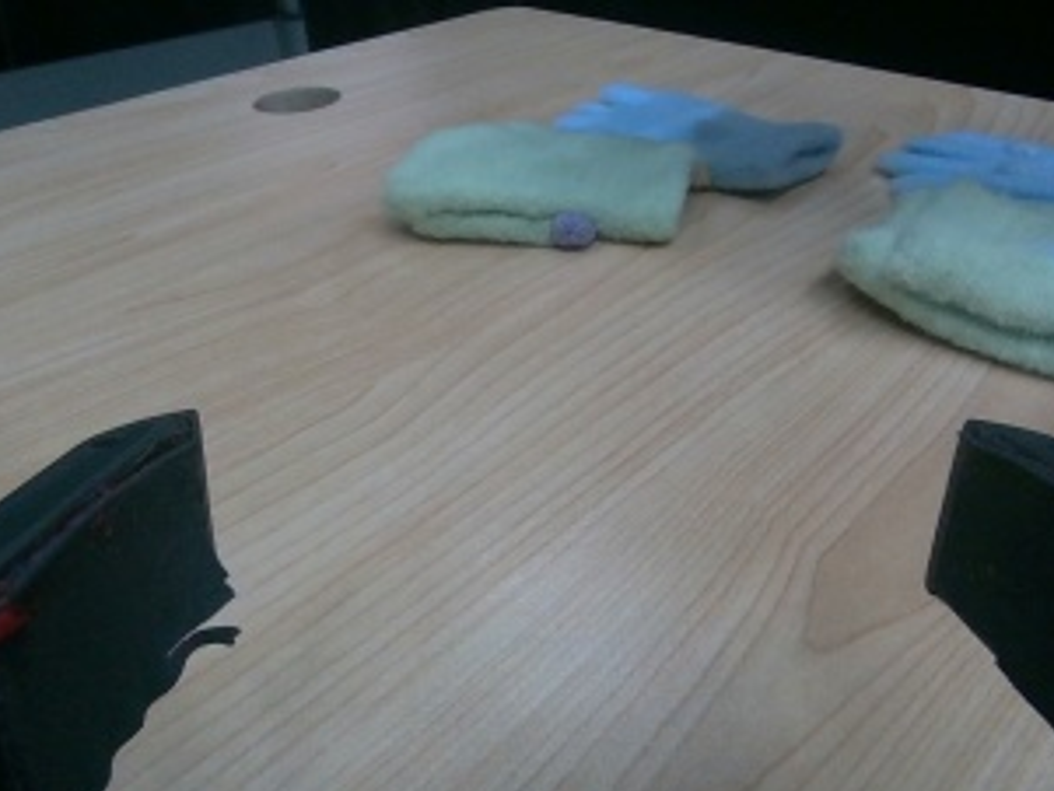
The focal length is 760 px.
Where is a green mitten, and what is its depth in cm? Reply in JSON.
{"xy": [498, 183], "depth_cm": 27.5}
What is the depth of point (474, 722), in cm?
13.7
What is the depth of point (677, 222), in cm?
27.0
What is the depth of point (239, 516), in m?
0.18
